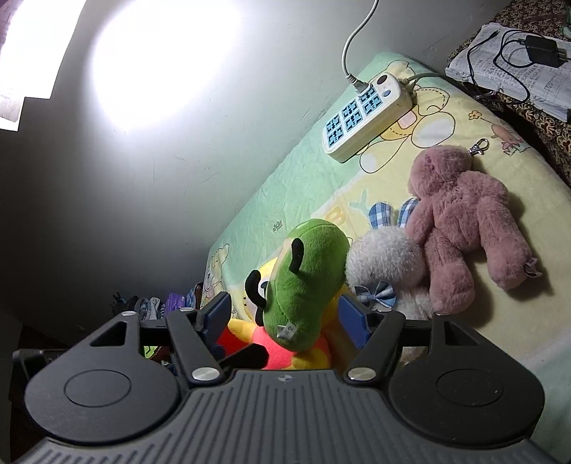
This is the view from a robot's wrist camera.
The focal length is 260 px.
<question>Could you estimate how far the green plush located at (307, 278) is from the camera, in mm? Number only.</question>
<answer>231</answer>
<question>Could you estimate how far the spot at pixel (207, 174) is from the camera, in mm? Number only.</question>
<answer>665</answer>
<question>Could you estimate how far the pink bear located at (464, 221) is from the camera, in mm? Number only.</question>
<answer>178</answer>
<question>Could you estimate how far the spot at pixel (466, 284) is from the camera, in mm? Number only.</question>
<answer>162</answer>
<question>Could you estimate how far the spot at pixel (332, 356) is from the camera, in mm? Number only.</question>
<answer>279</answer>
<question>Could you estimate how far the spot at pixel (298, 394) is from the camera, in mm? Number only.</question>
<answer>51</answer>
<question>From this vantage point, how far off is the spot at pixel (454, 189), in mm? Number only.</question>
<answer>195</answer>
